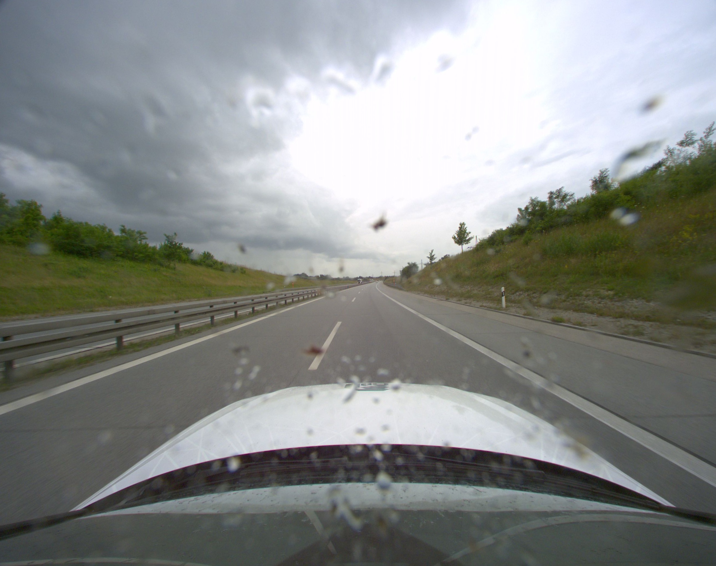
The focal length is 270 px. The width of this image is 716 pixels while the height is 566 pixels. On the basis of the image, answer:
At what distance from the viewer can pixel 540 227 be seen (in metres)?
25.7

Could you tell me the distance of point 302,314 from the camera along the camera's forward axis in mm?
13515

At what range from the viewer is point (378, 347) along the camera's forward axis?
632 centimetres

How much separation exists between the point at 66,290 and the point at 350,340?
26.2 m

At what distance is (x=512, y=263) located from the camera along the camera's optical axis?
70.1ft

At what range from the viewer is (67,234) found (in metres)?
28.1

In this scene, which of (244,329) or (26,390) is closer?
(26,390)

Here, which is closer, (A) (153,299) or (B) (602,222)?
(B) (602,222)

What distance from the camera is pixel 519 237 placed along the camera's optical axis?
30989 millimetres

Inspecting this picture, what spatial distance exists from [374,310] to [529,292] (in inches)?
332

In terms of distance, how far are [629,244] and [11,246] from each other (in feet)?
154

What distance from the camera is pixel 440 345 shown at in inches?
251

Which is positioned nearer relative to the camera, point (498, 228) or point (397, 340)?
point (397, 340)

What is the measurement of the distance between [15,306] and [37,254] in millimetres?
13651

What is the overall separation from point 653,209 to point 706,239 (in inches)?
292

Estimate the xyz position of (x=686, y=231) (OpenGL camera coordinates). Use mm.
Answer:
(12589, 1914, -10445)

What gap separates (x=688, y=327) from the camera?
257 inches

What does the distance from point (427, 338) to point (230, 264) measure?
69366 millimetres

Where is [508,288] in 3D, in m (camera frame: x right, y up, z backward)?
(9.40, -0.42, -17.27)

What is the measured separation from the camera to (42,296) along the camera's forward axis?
735 inches

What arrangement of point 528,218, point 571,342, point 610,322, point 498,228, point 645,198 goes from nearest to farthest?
1. point 571,342
2. point 610,322
3. point 645,198
4. point 528,218
5. point 498,228

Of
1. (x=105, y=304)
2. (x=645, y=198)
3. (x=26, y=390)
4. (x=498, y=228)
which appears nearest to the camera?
(x=26, y=390)

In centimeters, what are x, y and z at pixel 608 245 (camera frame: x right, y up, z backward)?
(1235, 178, -1348)
